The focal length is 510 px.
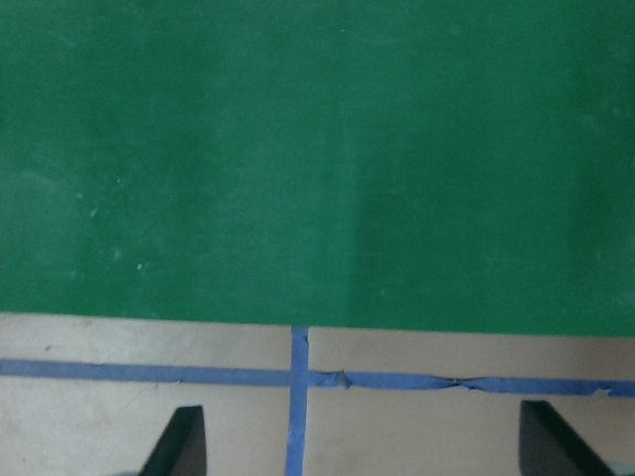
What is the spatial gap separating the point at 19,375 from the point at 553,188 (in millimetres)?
311

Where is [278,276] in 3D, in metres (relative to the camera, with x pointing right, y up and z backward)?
(-0.017, -0.017, -0.226)

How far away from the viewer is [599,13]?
21.5 cm

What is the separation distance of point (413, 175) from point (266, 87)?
0.074 m

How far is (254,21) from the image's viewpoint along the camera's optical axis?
8.56 inches

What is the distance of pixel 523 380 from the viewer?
306mm

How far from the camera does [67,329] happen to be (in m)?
0.305

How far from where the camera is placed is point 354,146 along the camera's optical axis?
0.730ft

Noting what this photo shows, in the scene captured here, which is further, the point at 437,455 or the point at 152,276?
the point at 437,455

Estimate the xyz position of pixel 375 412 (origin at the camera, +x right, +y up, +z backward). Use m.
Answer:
(0.034, -0.104, -0.309)

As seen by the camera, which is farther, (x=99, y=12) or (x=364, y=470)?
(x=364, y=470)

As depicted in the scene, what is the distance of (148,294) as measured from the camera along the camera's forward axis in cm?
22.8

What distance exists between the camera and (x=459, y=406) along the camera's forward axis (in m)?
0.308

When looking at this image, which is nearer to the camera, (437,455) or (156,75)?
(156,75)

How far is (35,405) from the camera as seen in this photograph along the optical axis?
311 millimetres

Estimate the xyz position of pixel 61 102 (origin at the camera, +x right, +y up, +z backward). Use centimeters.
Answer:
(-11.1, 5.9, -22.3)

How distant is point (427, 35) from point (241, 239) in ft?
0.389

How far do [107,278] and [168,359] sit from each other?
0.096 meters

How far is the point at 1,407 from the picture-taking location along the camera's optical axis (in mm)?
311

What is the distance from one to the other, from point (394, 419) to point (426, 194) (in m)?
0.154
